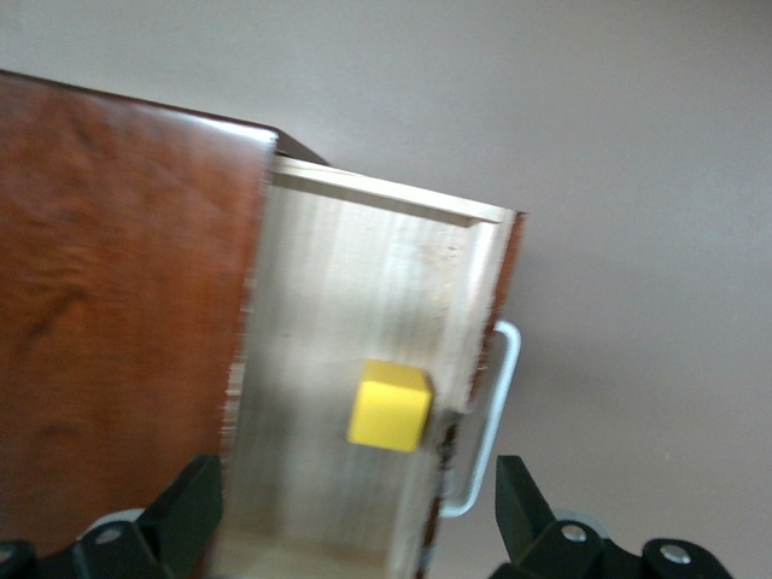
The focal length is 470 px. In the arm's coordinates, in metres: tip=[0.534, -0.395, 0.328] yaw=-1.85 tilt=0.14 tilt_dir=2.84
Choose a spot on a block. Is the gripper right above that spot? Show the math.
Block: at (392, 404)
Going straight down, the gripper lands at: (377, 312)
Offset right in the image ≈ 0.011 m
Offset up in the image ≈ -0.054 m
Image right, in the arm's axes = (cos(yaw), sin(yaw)) = (cos(-1.85), sin(-1.85)) = (-0.276, -0.961)
Image up, in the arm's axes = (-sin(yaw), cos(yaw)) = (0.961, -0.276)
Move = offset right · image right + offset up · image up = 0.011 · (-0.276, -0.961) + (-0.054) · (0.961, -0.276) = (-0.055, 0.004) m
Goal = tip + move = (0.534, -0.395) + (-0.055, 0.004) = (0.479, -0.391) m
Length of the move = √((-0.055)² + 0.004²) = 0.055 m
Lined up (within 0.02 m)? 0.055 ≥ 0.02, so no
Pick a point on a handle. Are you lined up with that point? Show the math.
Handle: at (454, 507)
Going straight down, the gripper lands at: (377, 312)
Offset right in the image ≈ 0.059 m
Offset up in the image ≈ -0.155 m
Image right, in the arm's axes = (cos(yaw), sin(yaw)) = (cos(-1.85), sin(-1.85)) = (-0.276, -0.961)
Image up, in the arm's axes = (-sin(yaw), cos(yaw)) = (0.961, -0.276)
Move = offset right · image right + offset up · image up = 0.059 · (-0.276, -0.961) + (-0.155) · (0.961, -0.276) = (-0.165, -0.014) m
Goal = tip + move = (0.534, -0.395) + (-0.165, -0.014) = (0.369, -0.409) m
Length of the move = √((-0.165)² + (-0.014)²) = 0.166 m
Lined up (within 0.02 m)? 0.166 ≥ 0.02, so no
